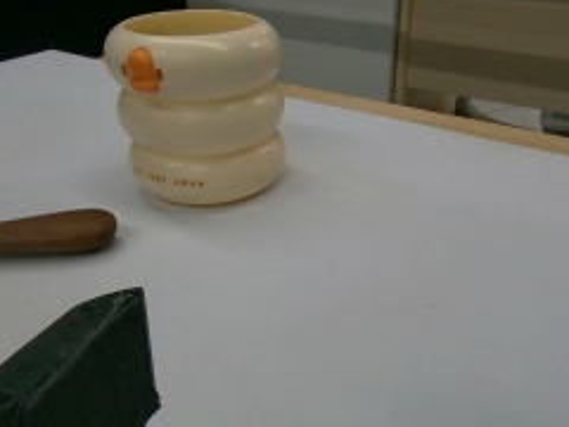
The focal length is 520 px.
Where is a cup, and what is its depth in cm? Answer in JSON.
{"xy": [193, 60], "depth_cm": 27.0}
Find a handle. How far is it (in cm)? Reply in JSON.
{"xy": [72, 231], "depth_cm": 27.1}
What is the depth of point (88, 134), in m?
0.42
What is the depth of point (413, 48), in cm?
145.0
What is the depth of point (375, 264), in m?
0.28
